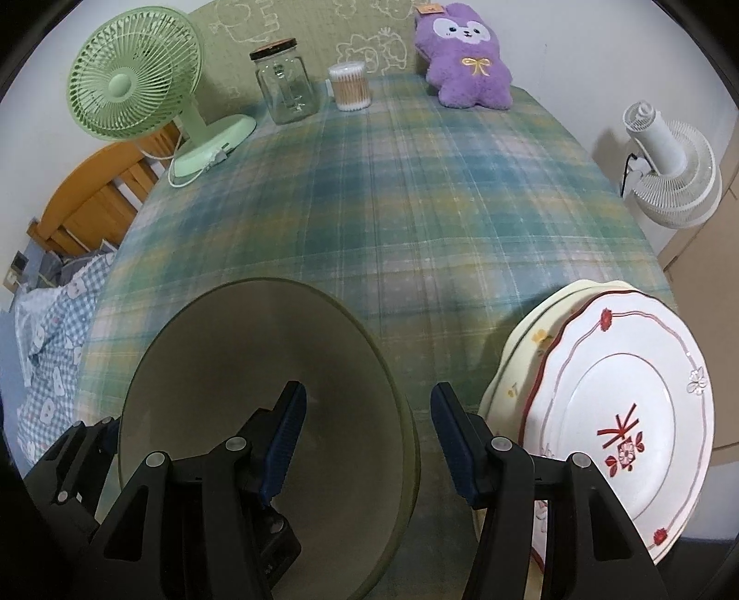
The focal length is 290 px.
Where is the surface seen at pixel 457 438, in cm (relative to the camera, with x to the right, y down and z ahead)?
(2.7, 3.7, 7.8)

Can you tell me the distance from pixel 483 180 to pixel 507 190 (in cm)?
2.6

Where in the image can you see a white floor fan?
(670, 162)

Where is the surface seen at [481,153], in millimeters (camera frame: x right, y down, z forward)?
(128, -185, 267)

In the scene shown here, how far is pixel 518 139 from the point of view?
276 millimetres

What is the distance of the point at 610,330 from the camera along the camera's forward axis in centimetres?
12.1

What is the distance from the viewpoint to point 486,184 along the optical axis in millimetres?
243

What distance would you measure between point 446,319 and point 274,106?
407 mm

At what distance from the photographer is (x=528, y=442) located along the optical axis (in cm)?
10.3

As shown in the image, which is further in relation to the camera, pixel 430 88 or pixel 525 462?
pixel 430 88

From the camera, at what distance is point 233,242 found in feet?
0.843

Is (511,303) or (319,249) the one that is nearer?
(511,303)

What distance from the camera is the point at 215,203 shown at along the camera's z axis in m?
0.297

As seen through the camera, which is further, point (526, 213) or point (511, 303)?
point (526, 213)

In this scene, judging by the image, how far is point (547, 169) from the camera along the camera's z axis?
246mm

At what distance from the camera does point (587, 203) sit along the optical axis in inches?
8.59

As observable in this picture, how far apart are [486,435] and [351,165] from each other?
0.294 metres

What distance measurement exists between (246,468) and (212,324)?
6.2 cm
